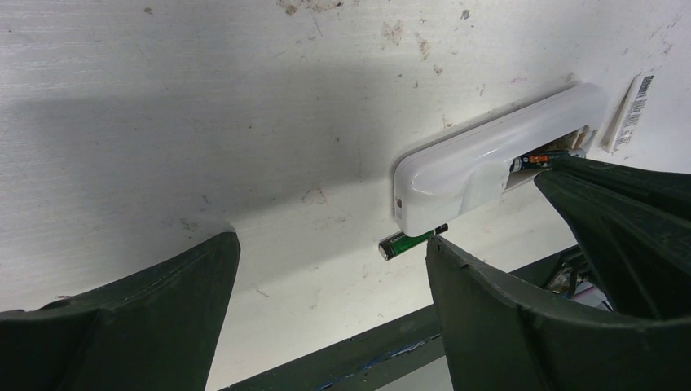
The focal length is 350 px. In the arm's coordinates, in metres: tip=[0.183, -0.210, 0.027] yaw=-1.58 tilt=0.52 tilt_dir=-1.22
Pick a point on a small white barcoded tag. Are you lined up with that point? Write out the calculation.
Small white barcoded tag: at (636, 97)
Spot straight below the gripper: (312, 210)
Error right in the image ≈ 0.233 m
Error up in the image ≈ 0.011 m
Image right, in the arm's axes = (cos(yaw), sin(yaw)) = (cos(-1.58), sin(-1.58)) = (-0.009, -1.000)
Image up, in the arm's axes = (-sin(yaw), cos(yaw)) = (1.000, -0.009)
Move = error right * image right + error up * image up = 0.233 * (-0.009, -1.000) + 0.011 * (1.000, -0.009) = (0.009, -0.233) m
Target = tip + move = (0.183, -0.210) + (0.009, -0.233) = (0.192, -0.443) m
Distance to move = sqrt(0.009^2 + (-0.233)^2) = 0.233 m
Lined up (within 0.02 m)? 0.233 >= 0.02, so no
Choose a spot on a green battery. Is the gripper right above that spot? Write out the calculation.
Green battery: at (397, 243)
Spot straight below the gripper: (312, 210)
Error right in the image ≈ 0.048 m
Error up in the image ≈ -0.041 m
Image right, in the arm's axes = (cos(yaw), sin(yaw)) = (cos(-1.58), sin(-1.58)) = (-0.009, -1.000)
Image up, in the arm's axes = (-sin(yaw), cos(yaw)) = (1.000, -0.009)
Move = error right * image right + error up * image up = 0.048 * (-0.009, -1.000) + (-0.041) * (1.000, -0.009) = (-0.041, -0.048) m
Target = tip + move = (0.183, -0.210) + (-0.041, -0.048) = (0.142, -0.258) m
Distance to move = sqrt((-0.041)^2 + (-0.048)^2) = 0.063 m
Lined up (within 0.02 m)? 0.063 >= 0.02, so no
